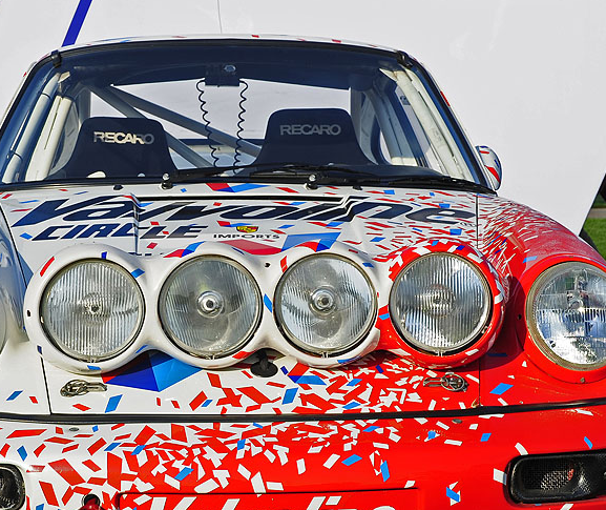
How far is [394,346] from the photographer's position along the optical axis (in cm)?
232

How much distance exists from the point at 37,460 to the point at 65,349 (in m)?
0.23

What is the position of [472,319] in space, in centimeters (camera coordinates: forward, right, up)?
(232, 36, -14)

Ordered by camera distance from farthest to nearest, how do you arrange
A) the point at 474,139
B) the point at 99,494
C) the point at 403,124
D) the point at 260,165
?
1. the point at 474,139
2. the point at 403,124
3. the point at 260,165
4. the point at 99,494

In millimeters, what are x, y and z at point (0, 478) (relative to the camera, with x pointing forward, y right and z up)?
(2194, -601, -444)

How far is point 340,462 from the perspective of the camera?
7.21 ft

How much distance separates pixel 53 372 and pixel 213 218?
0.57 meters

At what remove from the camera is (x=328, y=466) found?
219 cm

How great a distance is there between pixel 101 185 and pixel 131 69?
2.45 ft

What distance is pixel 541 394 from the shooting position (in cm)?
236

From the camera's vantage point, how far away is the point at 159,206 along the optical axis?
276 centimetres

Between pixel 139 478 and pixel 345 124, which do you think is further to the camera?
pixel 345 124

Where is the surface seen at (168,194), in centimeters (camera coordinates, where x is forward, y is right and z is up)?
(290, -35, 16)

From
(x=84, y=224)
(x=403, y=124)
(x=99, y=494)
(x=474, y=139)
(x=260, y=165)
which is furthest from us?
(x=474, y=139)

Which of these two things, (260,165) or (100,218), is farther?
(260,165)

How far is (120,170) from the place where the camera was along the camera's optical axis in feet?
10.6

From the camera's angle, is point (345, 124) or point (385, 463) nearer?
point (385, 463)

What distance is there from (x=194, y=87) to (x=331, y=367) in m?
2.51

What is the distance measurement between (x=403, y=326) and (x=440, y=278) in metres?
0.13

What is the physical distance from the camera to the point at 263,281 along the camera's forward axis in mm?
2284

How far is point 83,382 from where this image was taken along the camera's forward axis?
2277mm

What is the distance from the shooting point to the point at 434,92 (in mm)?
3672

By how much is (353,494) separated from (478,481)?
0.26 metres
